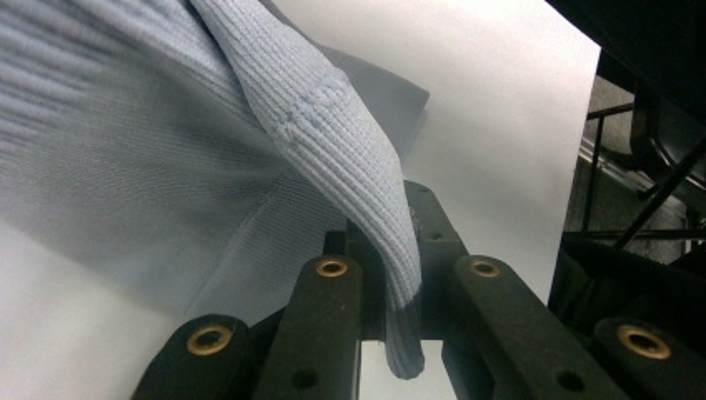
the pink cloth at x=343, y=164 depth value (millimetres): Not in the image.
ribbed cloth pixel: x=333, y=142
